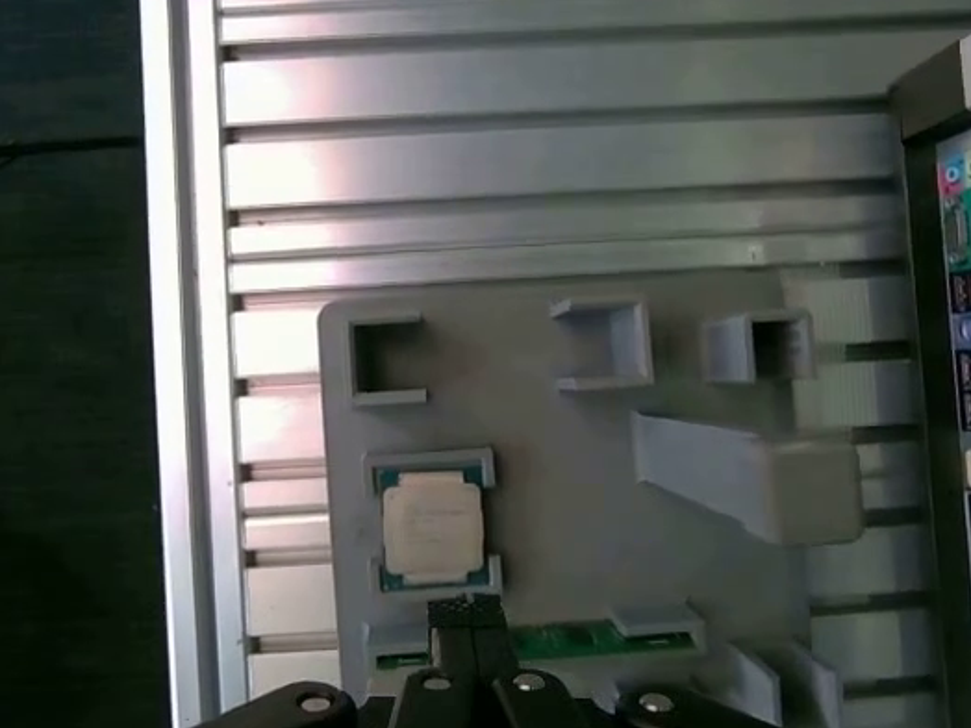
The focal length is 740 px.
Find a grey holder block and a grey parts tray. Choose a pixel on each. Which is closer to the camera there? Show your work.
Grey holder block: at (790, 488), depth ~ 20.0 cm
Grey parts tray: at (540, 380), depth ~ 34.0 cm
Compare the depths: 20.0 < 34.0
Answer: grey holder block
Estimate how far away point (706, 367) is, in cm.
33.9
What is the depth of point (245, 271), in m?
0.347
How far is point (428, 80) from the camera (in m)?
0.350
